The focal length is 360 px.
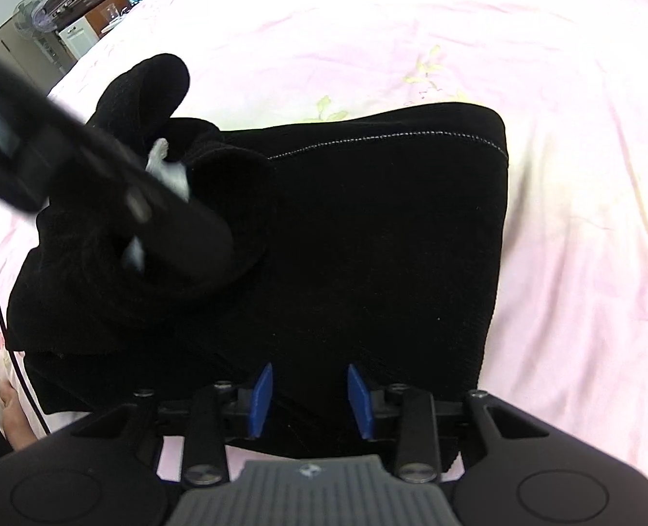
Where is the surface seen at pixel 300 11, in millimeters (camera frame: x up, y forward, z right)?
(427, 501, -36)

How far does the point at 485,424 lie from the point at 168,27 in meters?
0.970

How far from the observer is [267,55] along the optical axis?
1.442ft

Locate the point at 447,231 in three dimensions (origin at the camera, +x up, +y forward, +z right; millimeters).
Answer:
(17, 182, 65)

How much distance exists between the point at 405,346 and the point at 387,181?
0.093 m

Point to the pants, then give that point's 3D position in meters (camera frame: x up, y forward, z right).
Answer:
(364, 248), at (0.008, 0.193, 0.022)

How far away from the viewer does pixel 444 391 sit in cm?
15.7

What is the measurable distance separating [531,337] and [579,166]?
0.160 metres

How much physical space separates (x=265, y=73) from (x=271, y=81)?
29 mm

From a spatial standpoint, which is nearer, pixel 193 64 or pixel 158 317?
pixel 158 317

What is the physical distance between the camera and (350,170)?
0.212 metres

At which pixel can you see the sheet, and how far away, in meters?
(582,200), 0.224 meters

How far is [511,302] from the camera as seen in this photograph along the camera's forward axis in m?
0.207

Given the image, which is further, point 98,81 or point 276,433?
point 98,81

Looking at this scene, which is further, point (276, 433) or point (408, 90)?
point (408, 90)

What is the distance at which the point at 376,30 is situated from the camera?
404 mm

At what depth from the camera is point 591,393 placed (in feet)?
0.529

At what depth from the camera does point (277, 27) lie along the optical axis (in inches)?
19.28

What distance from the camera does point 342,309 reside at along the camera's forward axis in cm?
18.4
